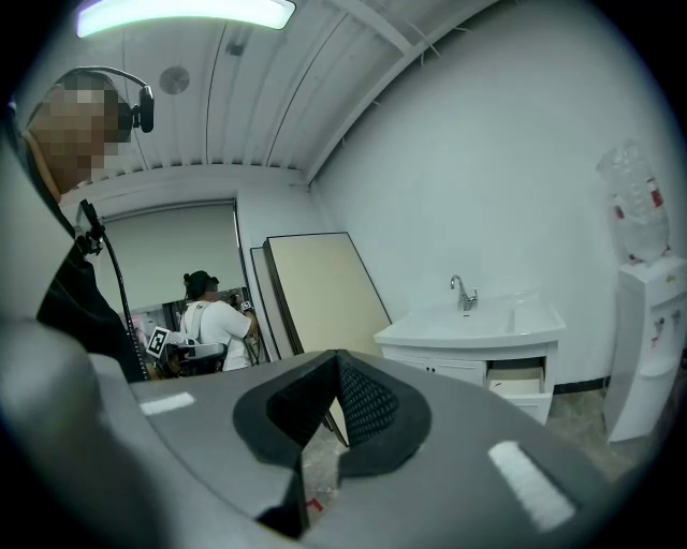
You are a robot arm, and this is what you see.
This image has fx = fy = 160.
(1) If I'm looking through this camera, how far away is pixel (271, 292)? (in m)
Solution: 1.50
(2) Pixel (393, 211) or pixel (477, 318), which one's closer?
Solution: pixel (477, 318)
(3) Pixel (310, 323) — depth? (in m)
Solution: 1.21
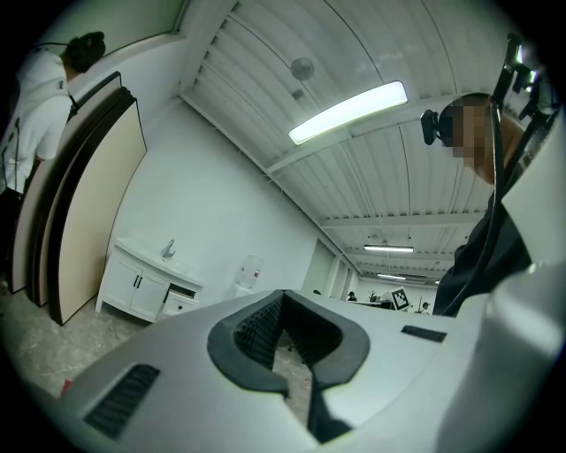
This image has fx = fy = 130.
(4) If I'm looking through this camera, how far away is pixel (192, 241)? (in m)
Solution: 1.62
(5) Pixel (337, 220) or pixel (274, 106), which one's closer?
Solution: pixel (274, 106)
(6) Pixel (275, 119) — depth? (in m)
Solution: 1.57
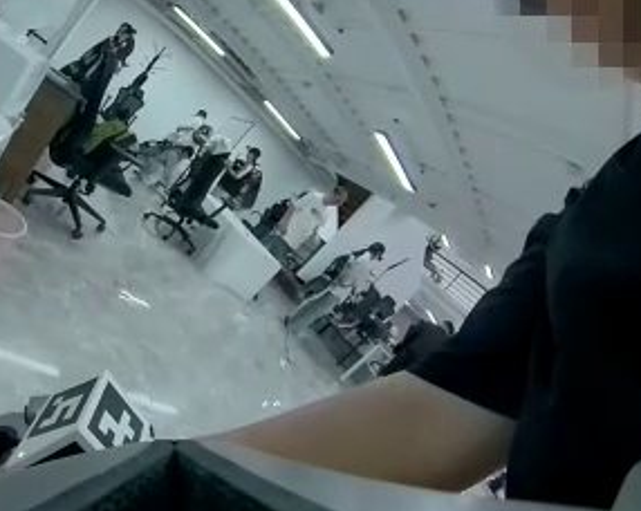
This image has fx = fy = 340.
(7) If I'm looking through this camera, how far away is pixel (54, 426)? (in m)
Solution: 0.16
(8) Pixel (59, 261) or pixel (305, 5), which one's closer?
Solution: pixel (59, 261)
(9) Pixel (400, 296) — depth? (in m)
Solution: 5.40
